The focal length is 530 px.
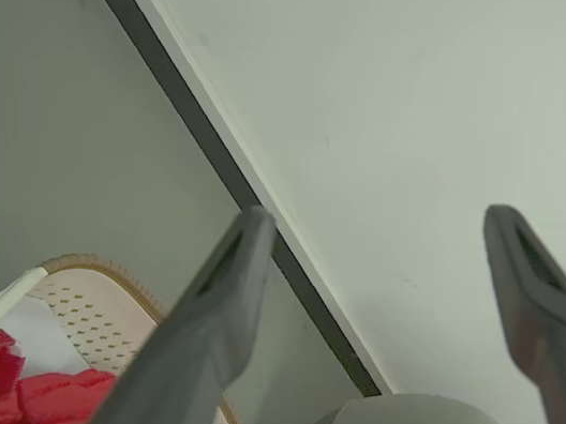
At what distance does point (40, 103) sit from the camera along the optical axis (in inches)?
24.30

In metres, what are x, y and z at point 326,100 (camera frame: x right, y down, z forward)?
(0.061, -0.156, 0.719)

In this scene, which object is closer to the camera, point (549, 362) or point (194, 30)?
point (549, 362)

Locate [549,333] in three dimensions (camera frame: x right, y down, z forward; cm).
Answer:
(3.9, 1.8, 7.2)

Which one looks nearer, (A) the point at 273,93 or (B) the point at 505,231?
(B) the point at 505,231

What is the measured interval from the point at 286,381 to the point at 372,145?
41.4cm

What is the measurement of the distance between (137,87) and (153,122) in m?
0.052

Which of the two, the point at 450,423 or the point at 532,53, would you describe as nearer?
the point at 532,53

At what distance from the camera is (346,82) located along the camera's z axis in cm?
69.5

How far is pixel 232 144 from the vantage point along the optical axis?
2.604 ft

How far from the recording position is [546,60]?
59.6 cm

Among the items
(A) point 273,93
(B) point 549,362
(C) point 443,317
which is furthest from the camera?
(C) point 443,317

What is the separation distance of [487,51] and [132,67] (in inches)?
18.85

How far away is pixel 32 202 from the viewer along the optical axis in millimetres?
583

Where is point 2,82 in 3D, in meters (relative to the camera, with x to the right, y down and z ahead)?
(-0.292, -0.137, 0.585)

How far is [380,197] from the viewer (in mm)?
784

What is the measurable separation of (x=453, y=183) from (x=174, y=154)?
407 millimetres

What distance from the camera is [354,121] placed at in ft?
2.380

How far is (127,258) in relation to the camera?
2.183 feet

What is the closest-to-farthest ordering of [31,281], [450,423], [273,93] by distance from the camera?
[31,281] < [450,423] < [273,93]

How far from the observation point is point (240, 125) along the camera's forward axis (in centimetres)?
78.4

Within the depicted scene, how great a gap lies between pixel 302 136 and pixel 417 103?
0.176 m

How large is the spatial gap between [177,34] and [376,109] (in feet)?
0.955
